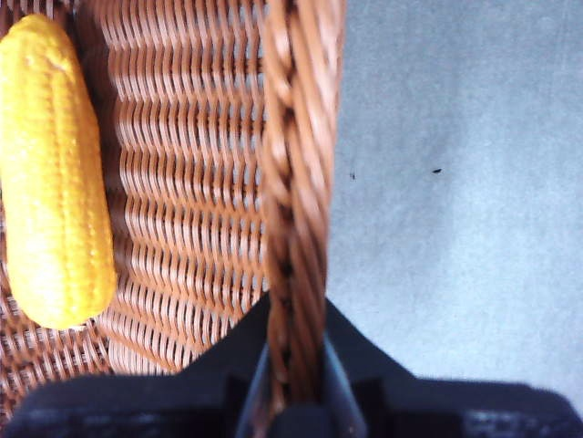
Prompt: camera to the point at (x=518, y=346) distance pls
Measure in m. Roughly is fine.
Response: 0.27 m

Prompt: Between the corn cob located at (x=50, y=174) and the point at (x=86, y=336), how much farther out is the latter? Measure in m. Roughly is fine.
Response: 0.06 m

Prompt: From this vantage point, how far off is the table located at (x=455, y=182)? Measure in m. Roughly is fine.
Response: 0.26 m

Prompt: Say the depth of the basket located at (x=296, y=164). Measure in m. Roughly is fine.
Response: 0.09 m

Prompt: Give me the range from the camera to the point at (x=16, y=347). Measure in m. Roughly is fine.
Response: 0.23 m

Prompt: Is the point at (x=465, y=62) set back farther from the camera than the point at (x=306, y=235)? True or false?
Response: true

Prompt: Is the point at (x=400, y=182) out past 0.2 m from the camera? True or false?
Response: true

Prompt: Give me the depth of the point at (x=63, y=368). Measure in m. Roughly is fine.
Response: 0.23 m

